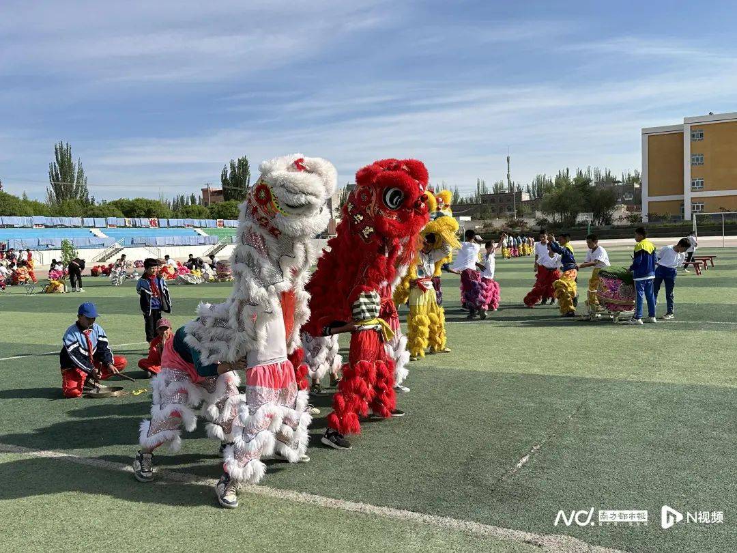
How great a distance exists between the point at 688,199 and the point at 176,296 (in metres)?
64.7

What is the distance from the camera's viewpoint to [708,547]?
3.44 meters

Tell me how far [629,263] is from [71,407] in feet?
80.1

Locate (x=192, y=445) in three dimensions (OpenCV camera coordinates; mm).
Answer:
(-1494, 1436, 5398)

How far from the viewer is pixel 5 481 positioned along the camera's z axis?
465 cm

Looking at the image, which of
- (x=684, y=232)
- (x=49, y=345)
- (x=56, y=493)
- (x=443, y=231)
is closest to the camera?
(x=56, y=493)

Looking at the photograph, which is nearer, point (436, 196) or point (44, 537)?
point (44, 537)

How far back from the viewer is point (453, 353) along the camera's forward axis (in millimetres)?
9109

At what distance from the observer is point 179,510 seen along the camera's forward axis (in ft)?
13.5

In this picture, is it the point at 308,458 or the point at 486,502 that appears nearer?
the point at 486,502

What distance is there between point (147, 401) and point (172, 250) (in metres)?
43.1

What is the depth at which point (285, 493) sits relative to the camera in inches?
170

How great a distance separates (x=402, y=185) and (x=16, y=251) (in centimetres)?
4000

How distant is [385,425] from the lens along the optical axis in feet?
19.0

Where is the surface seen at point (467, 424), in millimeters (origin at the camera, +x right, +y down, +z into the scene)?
(887, 1325, 5668)

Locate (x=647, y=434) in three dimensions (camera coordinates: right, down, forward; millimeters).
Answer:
(2307, 1308, 5254)

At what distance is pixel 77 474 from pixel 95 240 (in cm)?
4385

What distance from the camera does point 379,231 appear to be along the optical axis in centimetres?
546

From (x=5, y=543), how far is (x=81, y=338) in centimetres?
374

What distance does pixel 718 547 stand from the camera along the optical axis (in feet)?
11.3

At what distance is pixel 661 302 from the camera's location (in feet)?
46.4

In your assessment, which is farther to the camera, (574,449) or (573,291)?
(573,291)

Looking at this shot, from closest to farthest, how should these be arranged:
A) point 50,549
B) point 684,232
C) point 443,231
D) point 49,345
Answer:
point 50,549
point 443,231
point 49,345
point 684,232
